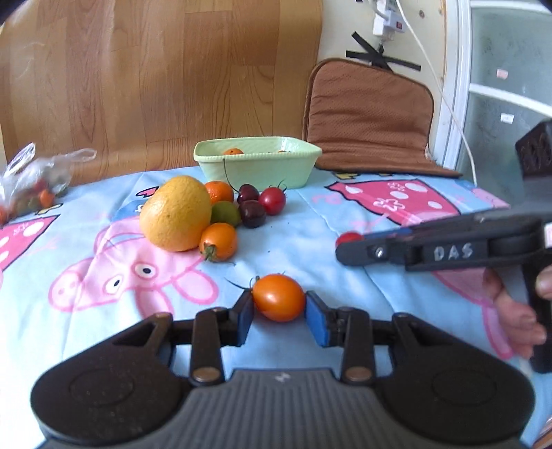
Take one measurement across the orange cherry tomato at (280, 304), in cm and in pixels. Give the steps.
Physical span ≈ 2.9 cm
Opposite edges: (273, 273), (285, 322)
Apparent span = √((285 - 273)² + (322 - 273)²) = 50 px
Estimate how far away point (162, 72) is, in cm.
37.4
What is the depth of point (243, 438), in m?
0.039
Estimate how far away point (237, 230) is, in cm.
24.6
